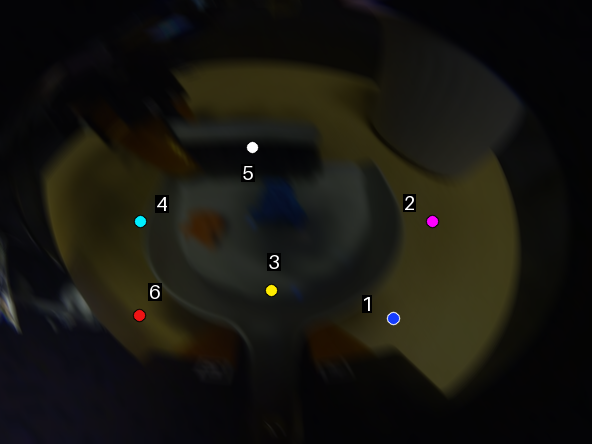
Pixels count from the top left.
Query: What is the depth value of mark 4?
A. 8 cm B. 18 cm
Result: B
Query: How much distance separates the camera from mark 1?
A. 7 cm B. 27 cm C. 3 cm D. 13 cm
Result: D
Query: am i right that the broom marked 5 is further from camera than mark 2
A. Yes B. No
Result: B
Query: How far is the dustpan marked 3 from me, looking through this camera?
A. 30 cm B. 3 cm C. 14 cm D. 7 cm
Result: C
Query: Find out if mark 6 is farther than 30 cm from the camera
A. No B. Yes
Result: A
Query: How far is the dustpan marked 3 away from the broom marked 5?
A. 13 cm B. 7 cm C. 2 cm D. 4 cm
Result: A
